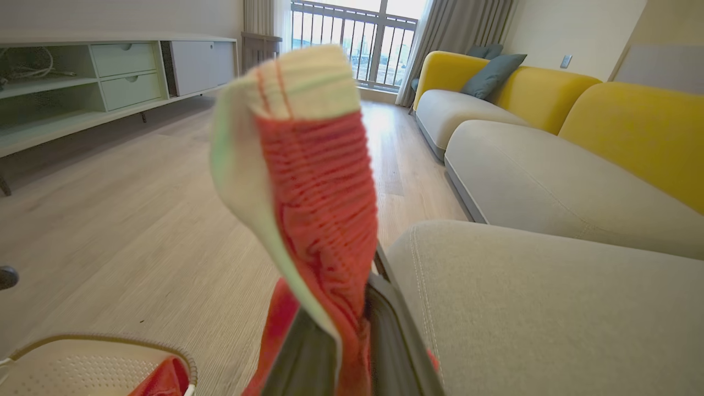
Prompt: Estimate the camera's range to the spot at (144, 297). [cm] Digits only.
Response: 68.8

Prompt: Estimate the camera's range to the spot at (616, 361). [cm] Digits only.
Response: 27.4

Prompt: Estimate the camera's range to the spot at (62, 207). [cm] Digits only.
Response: 94.8

